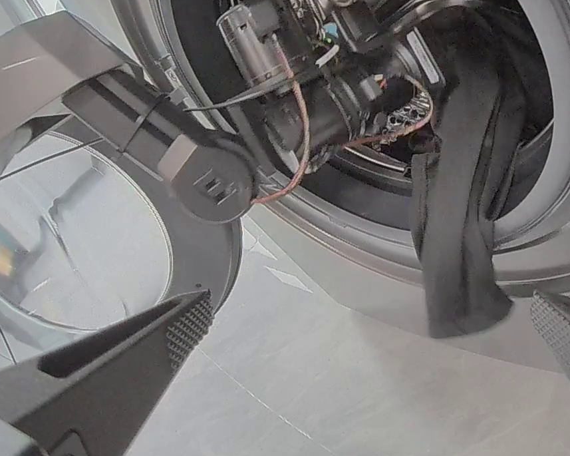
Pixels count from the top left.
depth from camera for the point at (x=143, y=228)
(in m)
0.393 m

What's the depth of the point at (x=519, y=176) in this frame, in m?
0.204 m

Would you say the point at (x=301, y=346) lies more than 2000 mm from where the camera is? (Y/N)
N

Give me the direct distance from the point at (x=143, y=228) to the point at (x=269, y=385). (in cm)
44.3 cm

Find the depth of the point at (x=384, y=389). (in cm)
54.7 cm

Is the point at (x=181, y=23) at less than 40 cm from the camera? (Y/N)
Y

